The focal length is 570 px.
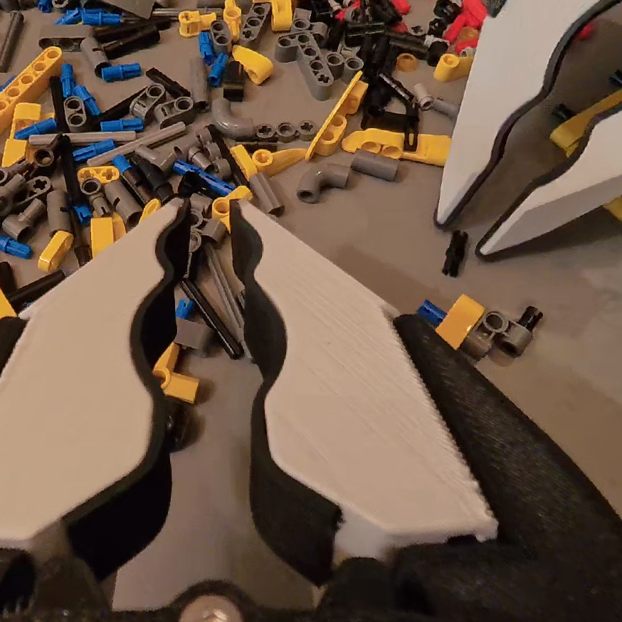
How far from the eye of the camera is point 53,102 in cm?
20.4

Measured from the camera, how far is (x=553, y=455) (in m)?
0.08

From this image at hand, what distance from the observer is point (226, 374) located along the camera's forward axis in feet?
0.58

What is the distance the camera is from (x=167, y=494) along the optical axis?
0.08m

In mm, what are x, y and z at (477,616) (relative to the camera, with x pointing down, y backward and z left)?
(30, -63, -15)

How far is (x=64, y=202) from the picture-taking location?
18.4 cm

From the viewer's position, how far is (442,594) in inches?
2.53

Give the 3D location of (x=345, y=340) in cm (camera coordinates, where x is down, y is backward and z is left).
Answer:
(0.4, -9.4, -0.4)

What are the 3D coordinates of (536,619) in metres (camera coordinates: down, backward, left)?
(0.030, -0.064, -0.021)

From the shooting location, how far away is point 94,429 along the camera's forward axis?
2.89 inches

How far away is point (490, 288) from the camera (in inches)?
7.95

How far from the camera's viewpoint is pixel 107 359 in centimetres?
8.4
